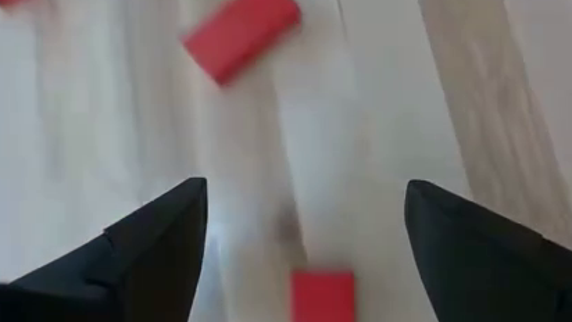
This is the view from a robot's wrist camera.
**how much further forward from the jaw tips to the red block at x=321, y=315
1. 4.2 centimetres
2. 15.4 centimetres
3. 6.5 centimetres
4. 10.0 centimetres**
3

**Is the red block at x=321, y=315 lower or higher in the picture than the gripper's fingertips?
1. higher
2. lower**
2

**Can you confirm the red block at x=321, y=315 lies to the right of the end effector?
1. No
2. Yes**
2

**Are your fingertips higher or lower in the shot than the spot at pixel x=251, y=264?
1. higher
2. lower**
1

